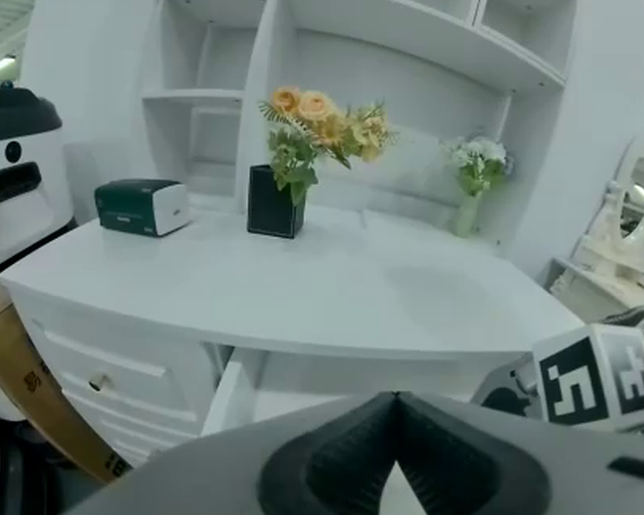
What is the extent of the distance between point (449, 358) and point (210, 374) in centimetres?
26.7

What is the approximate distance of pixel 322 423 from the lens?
0.244ft

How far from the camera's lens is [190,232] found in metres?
0.435

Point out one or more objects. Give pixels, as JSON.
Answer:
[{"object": "small green box", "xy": [142, 207]}]

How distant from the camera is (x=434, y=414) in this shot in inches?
2.89

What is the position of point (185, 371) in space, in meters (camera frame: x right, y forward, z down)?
(-0.162, 0.256, 0.125)

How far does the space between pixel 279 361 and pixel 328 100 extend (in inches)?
14.14

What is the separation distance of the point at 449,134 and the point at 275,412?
83.7 cm

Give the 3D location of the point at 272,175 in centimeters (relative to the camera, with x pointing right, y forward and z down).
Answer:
(-8.7, 41.3, -13.9)

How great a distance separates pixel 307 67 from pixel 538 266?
1.190 metres

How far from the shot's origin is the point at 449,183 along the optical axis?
2.335 feet

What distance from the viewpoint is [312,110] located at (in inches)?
10.07

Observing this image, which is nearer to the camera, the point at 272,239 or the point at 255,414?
the point at 255,414

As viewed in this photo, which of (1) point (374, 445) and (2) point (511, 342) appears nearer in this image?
(1) point (374, 445)

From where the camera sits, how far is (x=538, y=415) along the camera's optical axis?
12.1cm

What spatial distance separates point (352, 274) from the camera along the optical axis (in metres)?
0.361

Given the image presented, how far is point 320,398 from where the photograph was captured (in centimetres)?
30.0

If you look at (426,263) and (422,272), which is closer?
(422,272)
